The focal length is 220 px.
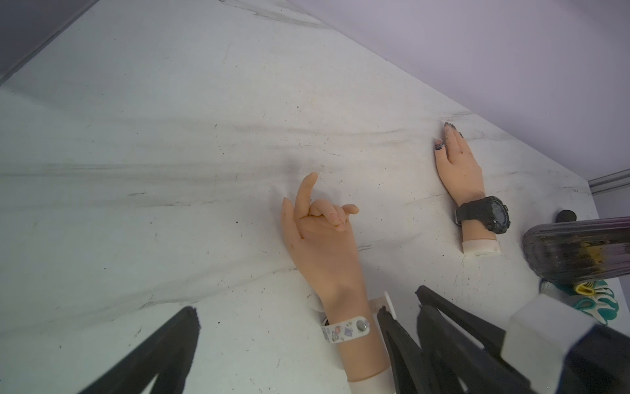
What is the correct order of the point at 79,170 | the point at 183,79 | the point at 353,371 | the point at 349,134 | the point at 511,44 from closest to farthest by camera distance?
1. the point at 353,371
2. the point at 79,170
3. the point at 183,79
4. the point at 349,134
5. the point at 511,44

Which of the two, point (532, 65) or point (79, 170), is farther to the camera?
point (532, 65)

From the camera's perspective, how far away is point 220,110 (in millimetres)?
308

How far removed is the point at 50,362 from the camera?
0.591 ft

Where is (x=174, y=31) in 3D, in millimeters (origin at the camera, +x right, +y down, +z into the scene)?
(-200, -225, 326)

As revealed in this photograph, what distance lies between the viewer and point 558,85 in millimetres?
461

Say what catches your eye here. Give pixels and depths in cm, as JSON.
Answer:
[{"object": "black watch", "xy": [484, 214], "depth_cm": 33.6}, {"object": "white patterned watch", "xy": [346, 328], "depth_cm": 21.8}]

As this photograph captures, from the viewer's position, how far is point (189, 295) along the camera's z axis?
0.226 m

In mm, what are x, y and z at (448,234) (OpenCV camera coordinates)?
(235, 63, 374)

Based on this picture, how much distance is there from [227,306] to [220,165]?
0.155 meters

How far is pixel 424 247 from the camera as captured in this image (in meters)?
0.347

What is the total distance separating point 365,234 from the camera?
12.58 inches

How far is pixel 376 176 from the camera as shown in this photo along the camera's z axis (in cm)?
36.2

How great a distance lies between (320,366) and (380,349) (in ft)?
0.242

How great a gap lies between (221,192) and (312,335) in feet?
0.625

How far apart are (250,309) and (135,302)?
108mm

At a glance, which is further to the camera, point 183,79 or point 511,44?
point 511,44

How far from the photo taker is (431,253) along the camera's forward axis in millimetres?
349
